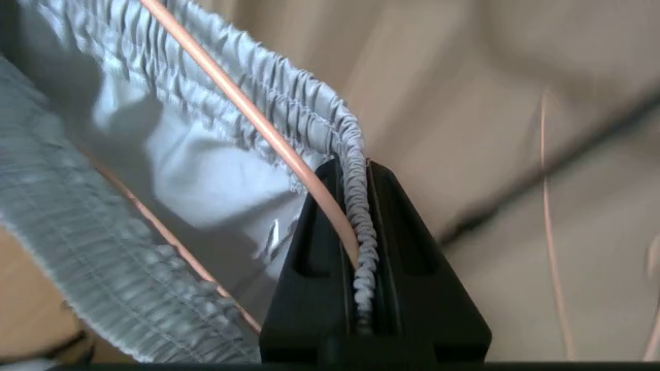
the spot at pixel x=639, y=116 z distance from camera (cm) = 43.9
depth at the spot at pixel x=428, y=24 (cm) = 48.8
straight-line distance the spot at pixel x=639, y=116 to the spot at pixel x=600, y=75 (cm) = 8.0
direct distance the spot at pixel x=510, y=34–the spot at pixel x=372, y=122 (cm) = 27.1
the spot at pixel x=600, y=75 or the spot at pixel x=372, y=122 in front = spot at pixel x=600, y=75
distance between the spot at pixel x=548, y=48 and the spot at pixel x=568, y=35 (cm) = 2.6
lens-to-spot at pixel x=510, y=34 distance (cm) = 45.0
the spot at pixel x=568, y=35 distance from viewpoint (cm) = 41.8
